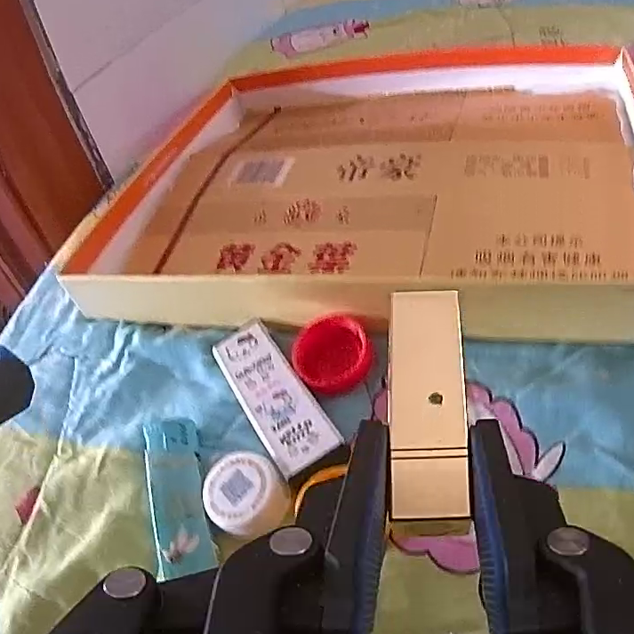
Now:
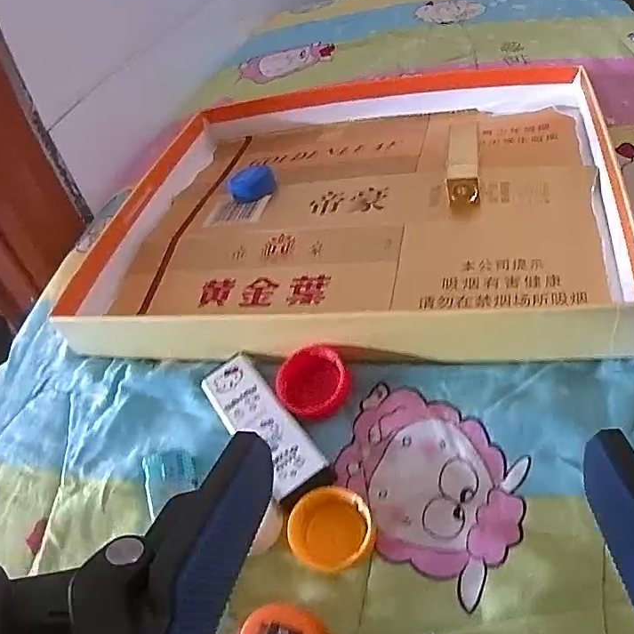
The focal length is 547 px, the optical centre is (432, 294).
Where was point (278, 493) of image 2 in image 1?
[288, 470]
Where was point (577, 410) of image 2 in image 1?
[617, 395]
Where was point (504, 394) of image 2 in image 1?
[539, 375]
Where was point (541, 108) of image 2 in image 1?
[580, 89]
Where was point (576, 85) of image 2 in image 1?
[618, 67]
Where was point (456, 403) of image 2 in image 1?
[486, 382]
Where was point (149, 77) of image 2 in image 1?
[178, 47]
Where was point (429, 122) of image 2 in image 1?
[465, 97]
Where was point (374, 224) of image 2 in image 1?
[405, 193]
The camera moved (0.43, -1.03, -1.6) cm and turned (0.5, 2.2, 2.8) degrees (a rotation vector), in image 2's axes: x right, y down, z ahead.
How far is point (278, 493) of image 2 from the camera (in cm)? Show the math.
In image 1: (288, 470)
Lens distortion: too large to triangulate
Depth by eye ≈ 18.8 cm
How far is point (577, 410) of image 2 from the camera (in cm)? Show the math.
In image 1: (617, 395)
Lens distortion: too large to triangulate
Depth by eye ≈ 20.6 cm
